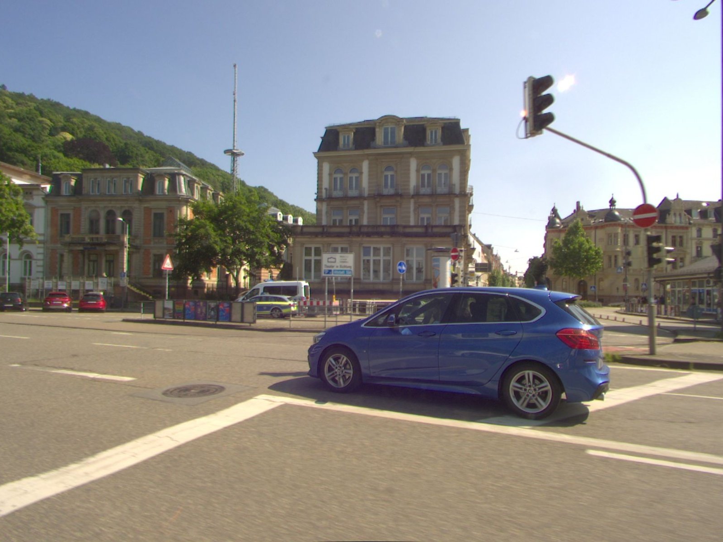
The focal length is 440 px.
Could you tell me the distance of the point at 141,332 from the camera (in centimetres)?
1703

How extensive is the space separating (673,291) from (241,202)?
4735cm

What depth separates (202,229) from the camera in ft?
121

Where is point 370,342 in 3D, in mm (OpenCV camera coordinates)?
(126, 966, 6257)

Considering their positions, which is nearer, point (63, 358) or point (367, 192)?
point (63, 358)

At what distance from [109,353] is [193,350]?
191 cm

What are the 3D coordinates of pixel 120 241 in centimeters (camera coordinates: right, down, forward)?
(-2376, -281, 4411)

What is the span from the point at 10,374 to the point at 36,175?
5774 centimetres

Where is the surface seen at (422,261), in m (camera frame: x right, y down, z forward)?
(5.96, -0.93, 43.49)

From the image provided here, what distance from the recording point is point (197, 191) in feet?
161

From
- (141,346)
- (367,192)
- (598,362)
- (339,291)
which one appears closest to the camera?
(598,362)

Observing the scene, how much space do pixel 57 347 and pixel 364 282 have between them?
2820 cm

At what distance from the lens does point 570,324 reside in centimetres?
512

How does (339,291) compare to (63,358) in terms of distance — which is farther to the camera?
(339,291)

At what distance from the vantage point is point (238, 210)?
39.6m

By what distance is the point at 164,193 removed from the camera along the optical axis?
153ft

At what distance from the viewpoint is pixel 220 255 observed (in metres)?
37.9

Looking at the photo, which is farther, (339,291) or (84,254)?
(84,254)

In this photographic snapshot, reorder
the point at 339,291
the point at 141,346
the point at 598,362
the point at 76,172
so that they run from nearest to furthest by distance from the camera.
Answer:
the point at 598,362 < the point at 141,346 < the point at 339,291 < the point at 76,172

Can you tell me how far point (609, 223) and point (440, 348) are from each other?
86150 mm

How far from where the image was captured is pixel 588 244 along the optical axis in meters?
69.3

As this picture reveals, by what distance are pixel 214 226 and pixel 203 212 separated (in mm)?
2841

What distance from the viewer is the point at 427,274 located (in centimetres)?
3771
